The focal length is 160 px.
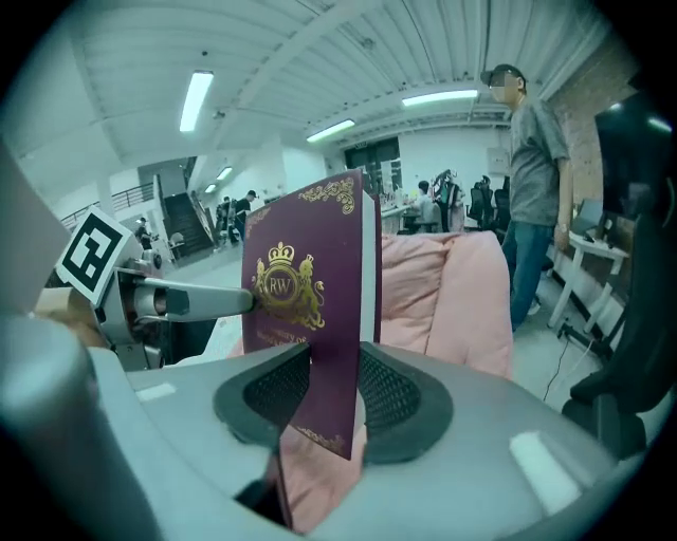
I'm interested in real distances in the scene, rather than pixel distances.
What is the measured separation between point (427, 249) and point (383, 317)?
213 mm

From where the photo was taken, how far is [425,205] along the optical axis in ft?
5.23

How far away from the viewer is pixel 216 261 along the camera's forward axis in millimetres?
3172

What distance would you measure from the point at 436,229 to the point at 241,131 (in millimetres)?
4009

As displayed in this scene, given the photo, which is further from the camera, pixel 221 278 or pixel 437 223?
pixel 221 278

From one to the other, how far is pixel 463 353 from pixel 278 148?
13.961 ft

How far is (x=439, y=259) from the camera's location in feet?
1.14

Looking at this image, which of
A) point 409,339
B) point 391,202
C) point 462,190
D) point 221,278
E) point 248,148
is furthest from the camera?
point 248,148

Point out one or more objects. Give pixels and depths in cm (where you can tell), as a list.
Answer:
- seat (434, 286): 35.4 cm
- book (312, 286)

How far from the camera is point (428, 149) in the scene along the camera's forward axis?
3.21 metres

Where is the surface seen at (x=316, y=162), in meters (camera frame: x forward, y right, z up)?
(3.851, -0.488, 2.748)

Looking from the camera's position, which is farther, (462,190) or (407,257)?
(462,190)

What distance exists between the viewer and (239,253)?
11.786 ft

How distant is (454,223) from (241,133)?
13.865 ft

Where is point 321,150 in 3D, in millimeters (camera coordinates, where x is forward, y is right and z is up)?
(3869, -386, 3154)

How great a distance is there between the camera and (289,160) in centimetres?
323.1

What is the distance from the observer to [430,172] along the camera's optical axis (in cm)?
344.9

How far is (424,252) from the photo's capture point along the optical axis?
0.36 metres
